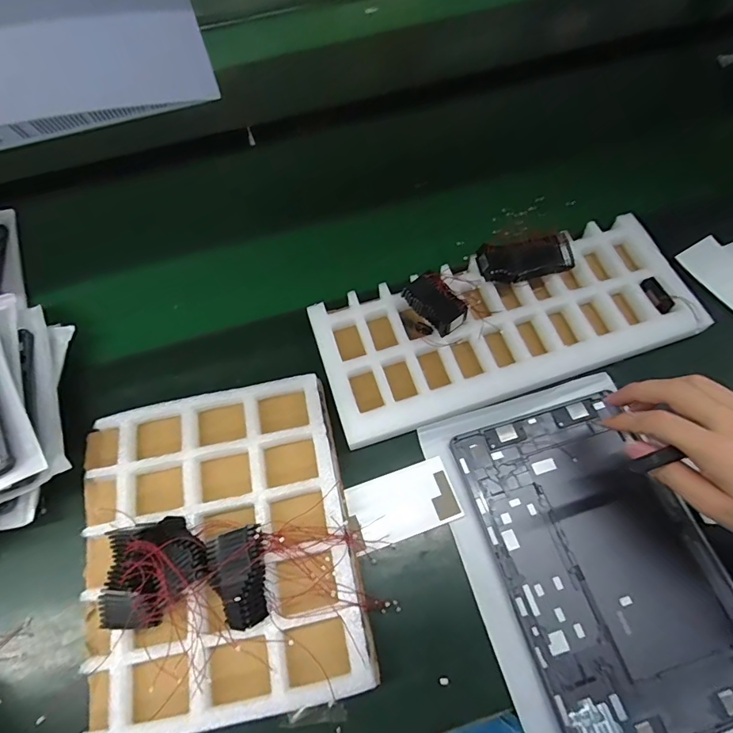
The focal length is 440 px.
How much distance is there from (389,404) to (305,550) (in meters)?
0.14

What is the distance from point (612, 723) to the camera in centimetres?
31.9

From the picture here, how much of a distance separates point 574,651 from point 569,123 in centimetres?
96.0

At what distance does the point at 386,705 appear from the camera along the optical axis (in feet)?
1.08

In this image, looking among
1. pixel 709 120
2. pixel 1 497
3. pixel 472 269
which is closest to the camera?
pixel 1 497

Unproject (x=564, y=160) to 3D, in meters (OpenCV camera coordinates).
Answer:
(0.446, -0.464, 1.000)

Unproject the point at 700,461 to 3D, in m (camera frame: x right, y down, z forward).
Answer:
(0.223, 0.064, 0.297)

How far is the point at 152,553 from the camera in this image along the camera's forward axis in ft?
1.09

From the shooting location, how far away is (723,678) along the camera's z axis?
32.8 cm

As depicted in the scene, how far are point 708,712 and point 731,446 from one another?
0.656 feet

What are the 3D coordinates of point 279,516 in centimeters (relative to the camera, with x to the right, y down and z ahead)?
(-7.4, 12.8, 38.0)

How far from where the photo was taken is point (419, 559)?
373 millimetres

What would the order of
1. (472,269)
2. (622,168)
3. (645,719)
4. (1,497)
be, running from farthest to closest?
1. (622,168)
2. (472,269)
3. (1,497)
4. (645,719)

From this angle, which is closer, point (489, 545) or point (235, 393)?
point (489, 545)

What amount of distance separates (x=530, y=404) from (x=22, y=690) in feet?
1.58

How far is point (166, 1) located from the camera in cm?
46.6

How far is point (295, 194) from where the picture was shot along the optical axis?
679mm

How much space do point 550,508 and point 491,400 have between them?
0.11 metres

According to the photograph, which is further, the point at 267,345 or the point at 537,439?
the point at 267,345

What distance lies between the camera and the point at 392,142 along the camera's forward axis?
567 mm

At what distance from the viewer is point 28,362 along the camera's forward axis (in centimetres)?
42.9

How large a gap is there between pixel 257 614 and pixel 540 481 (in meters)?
0.26
